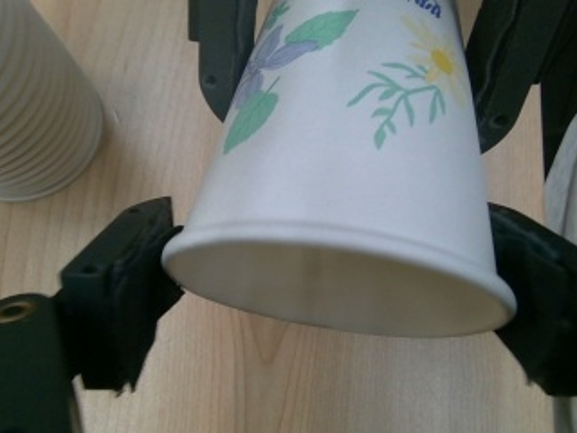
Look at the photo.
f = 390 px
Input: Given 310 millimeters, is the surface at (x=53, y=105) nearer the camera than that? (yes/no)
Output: yes
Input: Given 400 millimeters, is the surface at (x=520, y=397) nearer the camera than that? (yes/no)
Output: yes
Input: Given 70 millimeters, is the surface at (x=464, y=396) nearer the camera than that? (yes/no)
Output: no
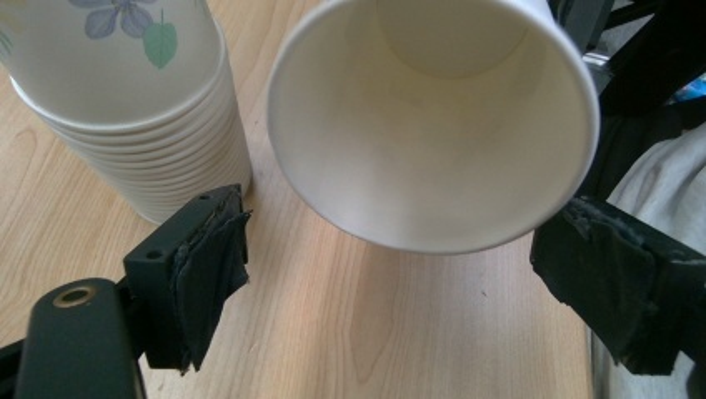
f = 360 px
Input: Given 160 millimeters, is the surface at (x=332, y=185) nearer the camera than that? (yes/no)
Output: yes
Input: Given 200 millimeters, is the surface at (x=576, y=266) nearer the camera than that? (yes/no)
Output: yes
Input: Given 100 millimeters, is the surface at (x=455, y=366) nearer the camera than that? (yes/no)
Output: no
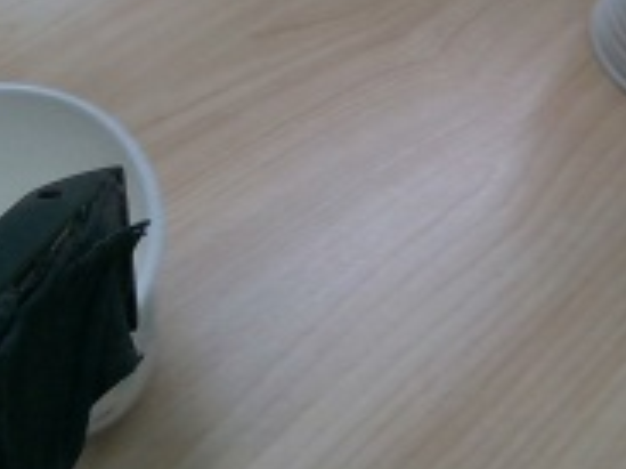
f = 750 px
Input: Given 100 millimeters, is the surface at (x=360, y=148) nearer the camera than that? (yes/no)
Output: no
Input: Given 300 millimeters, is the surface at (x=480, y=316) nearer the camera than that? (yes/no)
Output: yes
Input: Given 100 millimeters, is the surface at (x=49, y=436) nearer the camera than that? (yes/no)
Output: yes
